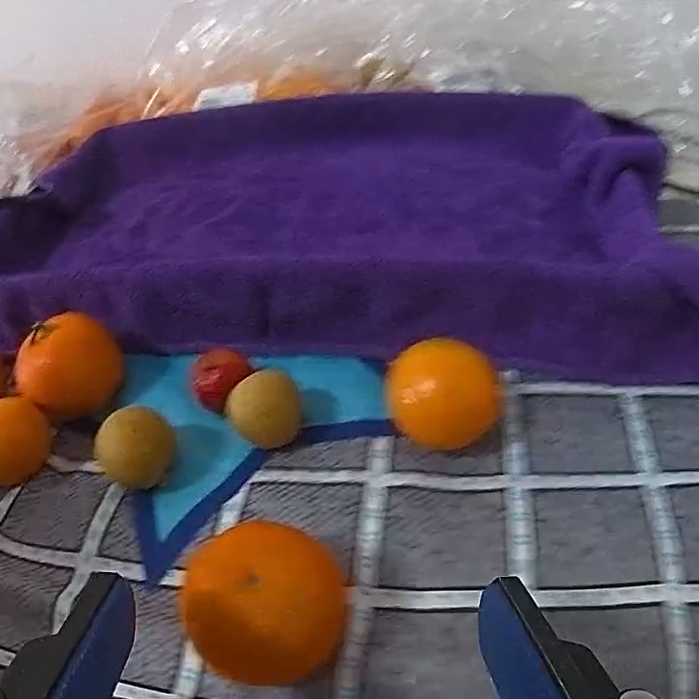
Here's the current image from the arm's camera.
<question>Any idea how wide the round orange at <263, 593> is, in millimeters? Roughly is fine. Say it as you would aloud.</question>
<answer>Thirty-nine millimetres.</answer>
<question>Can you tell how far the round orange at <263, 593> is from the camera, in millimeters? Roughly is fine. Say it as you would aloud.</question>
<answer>One hundred twenty-nine millimetres.</answer>
